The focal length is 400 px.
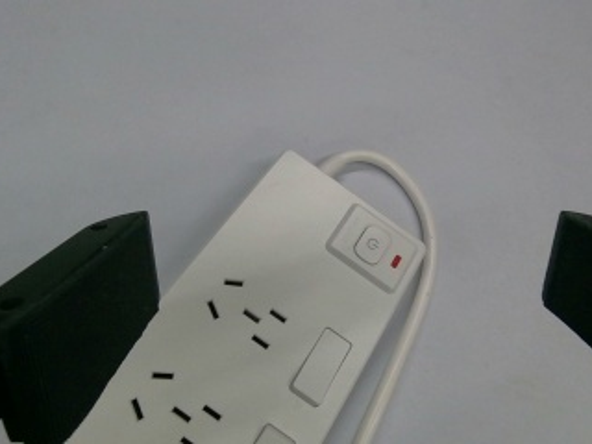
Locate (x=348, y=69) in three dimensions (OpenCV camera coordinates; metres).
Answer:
(0.034, -0.097, 0.253)

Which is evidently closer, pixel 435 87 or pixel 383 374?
pixel 383 374

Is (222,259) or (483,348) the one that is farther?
(483,348)

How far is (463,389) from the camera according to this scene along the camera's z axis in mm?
199

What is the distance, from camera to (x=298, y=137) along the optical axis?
0.23 metres

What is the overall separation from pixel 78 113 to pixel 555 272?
22.0cm

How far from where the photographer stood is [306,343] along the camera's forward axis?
169 millimetres

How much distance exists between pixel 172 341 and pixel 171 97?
13.3cm

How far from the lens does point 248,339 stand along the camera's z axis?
166mm

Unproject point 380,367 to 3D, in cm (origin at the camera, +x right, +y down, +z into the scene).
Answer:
(4.1, 7.1, 19.4)

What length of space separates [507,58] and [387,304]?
221mm

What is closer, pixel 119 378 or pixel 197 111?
pixel 119 378

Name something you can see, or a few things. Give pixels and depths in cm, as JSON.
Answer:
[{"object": "switch", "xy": [374, 248], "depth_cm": 18.7}]

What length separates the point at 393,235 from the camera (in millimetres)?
192

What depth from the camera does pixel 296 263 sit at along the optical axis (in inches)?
7.09

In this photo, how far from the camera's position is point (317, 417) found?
6.31 inches

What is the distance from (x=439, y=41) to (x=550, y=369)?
222mm

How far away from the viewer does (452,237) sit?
8.95 inches
